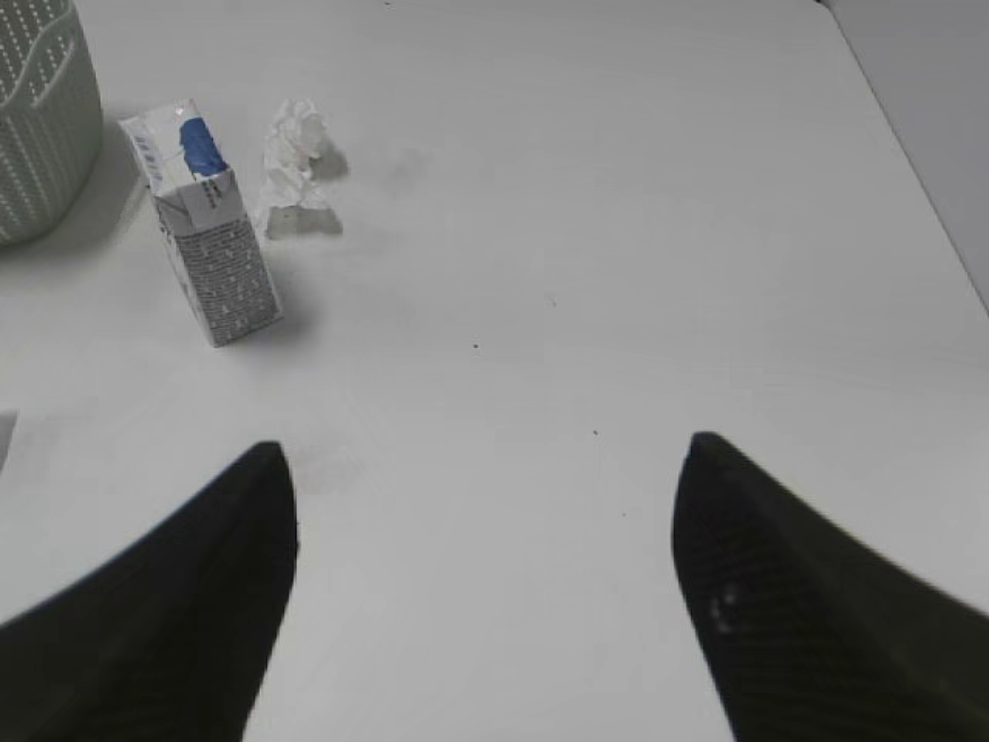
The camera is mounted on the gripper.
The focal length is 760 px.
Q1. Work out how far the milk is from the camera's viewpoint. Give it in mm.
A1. ~343 mm.

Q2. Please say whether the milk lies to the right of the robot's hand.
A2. Nope.

